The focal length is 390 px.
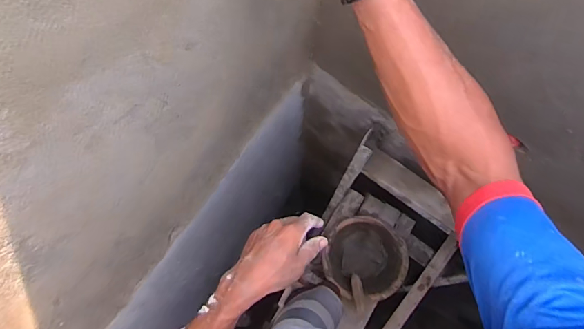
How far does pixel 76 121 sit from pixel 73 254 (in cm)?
24.3

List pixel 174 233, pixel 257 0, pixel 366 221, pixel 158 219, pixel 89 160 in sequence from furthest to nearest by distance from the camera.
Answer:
pixel 366 221
pixel 174 233
pixel 158 219
pixel 257 0
pixel 89 160

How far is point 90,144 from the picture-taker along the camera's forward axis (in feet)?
1.322

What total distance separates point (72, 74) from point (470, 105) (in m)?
0.341

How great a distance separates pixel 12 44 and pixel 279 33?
475mm

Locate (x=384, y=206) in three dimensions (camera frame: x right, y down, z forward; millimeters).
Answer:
(332, 149, 1409)

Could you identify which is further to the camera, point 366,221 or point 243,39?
point 366,221

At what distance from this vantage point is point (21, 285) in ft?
1.516

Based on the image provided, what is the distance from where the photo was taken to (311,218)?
0.524 metres

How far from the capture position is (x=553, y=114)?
0.559 metres

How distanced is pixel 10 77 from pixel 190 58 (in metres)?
0.219

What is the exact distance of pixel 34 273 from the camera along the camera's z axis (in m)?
0.474

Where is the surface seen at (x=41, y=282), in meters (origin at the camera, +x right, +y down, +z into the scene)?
(-0.317, 0.149, 0.499)

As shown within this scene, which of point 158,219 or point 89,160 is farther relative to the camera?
point 158,219

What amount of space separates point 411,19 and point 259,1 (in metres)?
0.269

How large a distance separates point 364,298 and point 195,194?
664 mm

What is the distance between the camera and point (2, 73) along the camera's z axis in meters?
0.271

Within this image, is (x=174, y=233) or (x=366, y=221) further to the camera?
(x=366, y=221)

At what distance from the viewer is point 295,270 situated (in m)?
0.495

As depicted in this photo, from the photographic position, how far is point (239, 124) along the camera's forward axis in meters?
0.805

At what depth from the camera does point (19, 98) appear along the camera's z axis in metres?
0.297

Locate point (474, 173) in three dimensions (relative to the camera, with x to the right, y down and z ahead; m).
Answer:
(0.167, 0.009, 0.359)

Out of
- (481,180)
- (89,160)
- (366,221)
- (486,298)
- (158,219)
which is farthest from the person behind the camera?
(366,221)
